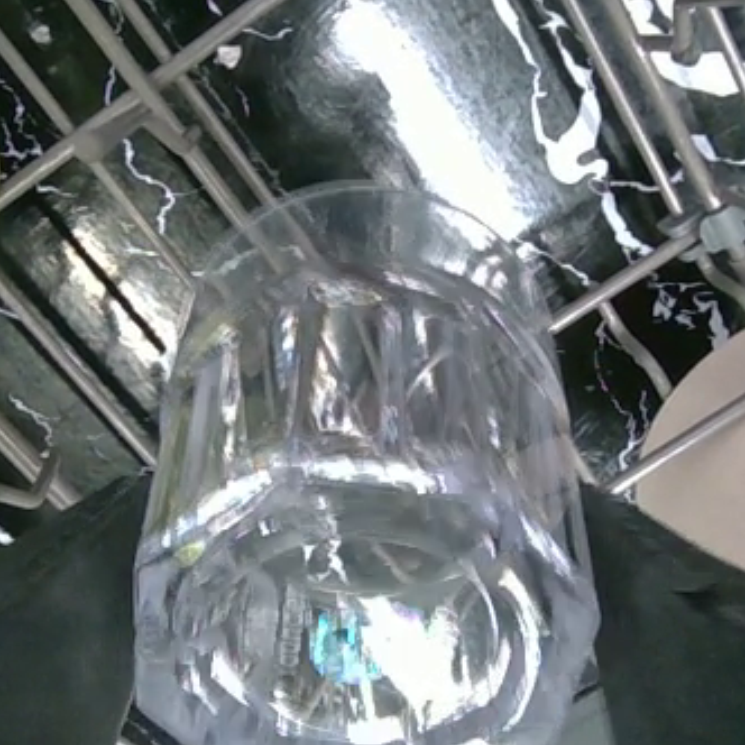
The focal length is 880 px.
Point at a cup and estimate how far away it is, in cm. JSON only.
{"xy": [369, 604], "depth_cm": 12.5}
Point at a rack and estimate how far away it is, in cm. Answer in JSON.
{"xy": [710, 216], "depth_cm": 22.2}
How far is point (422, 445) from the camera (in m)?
0.120
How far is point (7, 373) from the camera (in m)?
0.263
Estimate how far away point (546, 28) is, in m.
0.240
